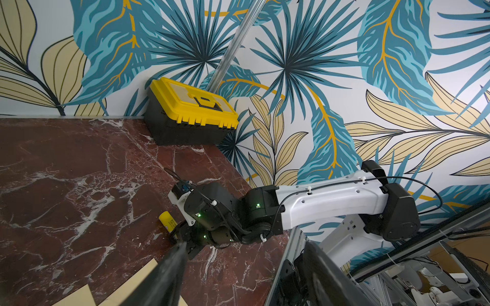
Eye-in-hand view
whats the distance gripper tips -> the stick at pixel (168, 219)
Roughly 412 millimetres
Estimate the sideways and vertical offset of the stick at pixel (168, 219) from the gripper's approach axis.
196 millimetres to the left; 256 millimetres down
